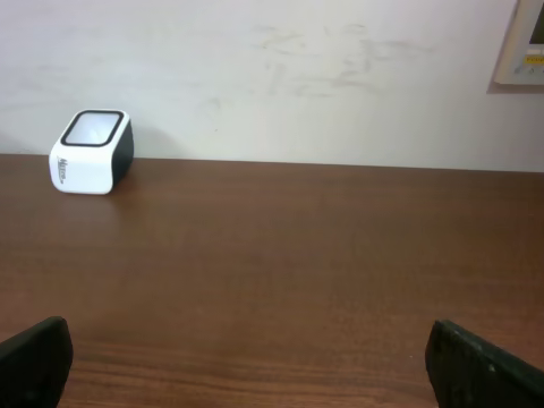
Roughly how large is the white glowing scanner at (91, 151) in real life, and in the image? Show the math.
Actual span ≈ 11.6 cm
Endpoints: (51, 151), (133, 151)
Apparent span = 133 − 51 = 82 px
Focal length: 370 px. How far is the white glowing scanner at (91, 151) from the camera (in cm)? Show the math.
Depth = focal length × actual span ÷ apparent span = 370 × 11.6 ÷ 82 = 52.3 cm
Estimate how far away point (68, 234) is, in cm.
43.7
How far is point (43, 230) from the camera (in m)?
0.442
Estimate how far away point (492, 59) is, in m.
0.531
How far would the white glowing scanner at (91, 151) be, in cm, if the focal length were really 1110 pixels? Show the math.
Depth = focal length × actual span ÷ apparent span = 1110 × 11.6 ÷ 82 = 157.0 cm
